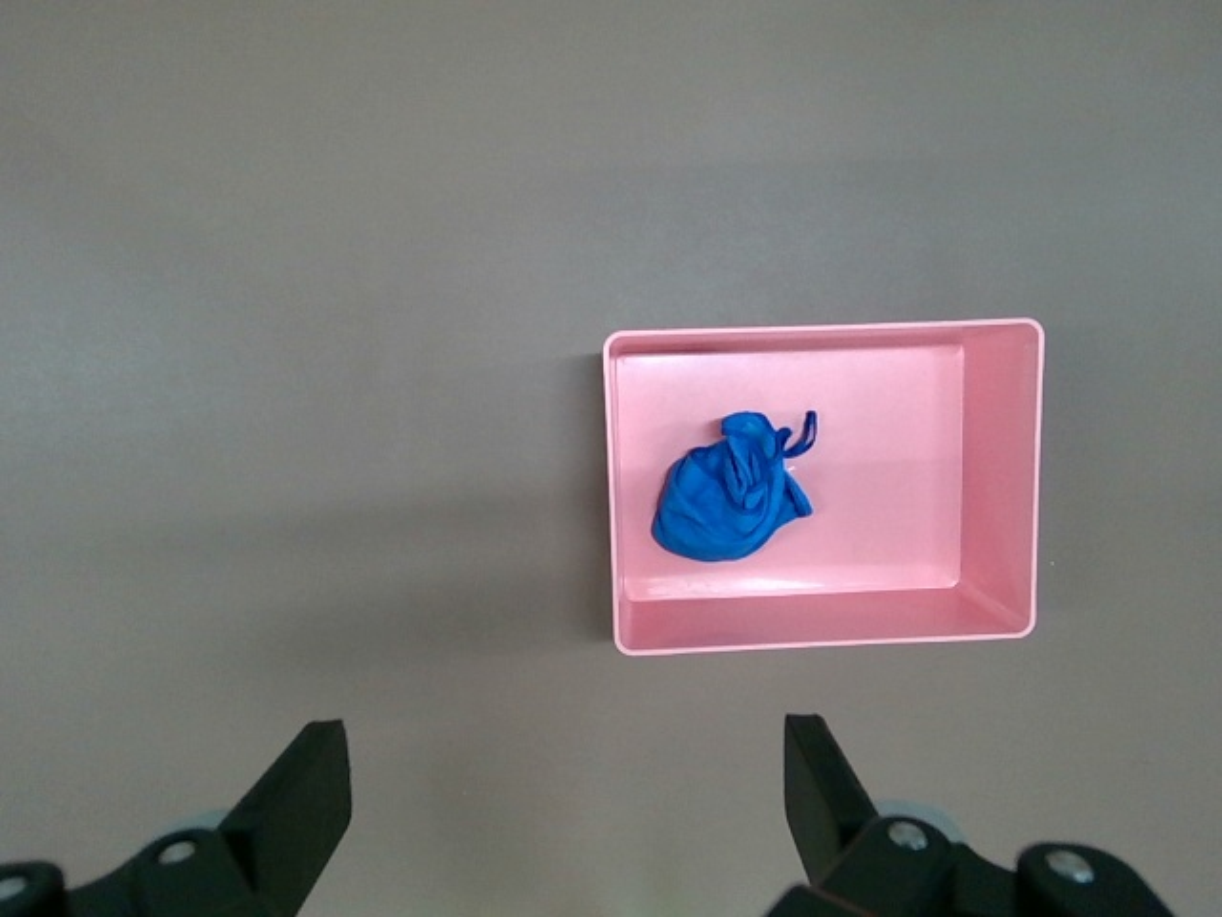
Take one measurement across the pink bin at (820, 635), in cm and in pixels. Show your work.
True size: about 33.4 cm
Opposite edges: (611, 493), (1038, 481)
Apparent size = sqrt((1038 - 611)^2 + (493 - 481)^2) = 427 px
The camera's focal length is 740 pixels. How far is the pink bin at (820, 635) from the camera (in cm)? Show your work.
Distance = focal length * true size / apparent size = 740 * 33.4 / 427 = 57.9 cm
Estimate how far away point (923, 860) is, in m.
0.099
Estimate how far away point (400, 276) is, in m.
0.616
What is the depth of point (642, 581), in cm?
65.0
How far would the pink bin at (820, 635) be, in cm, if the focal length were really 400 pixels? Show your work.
Distance = focal length * true size / apparent size = 400 * 33.4 / 427 = 31.3 cm
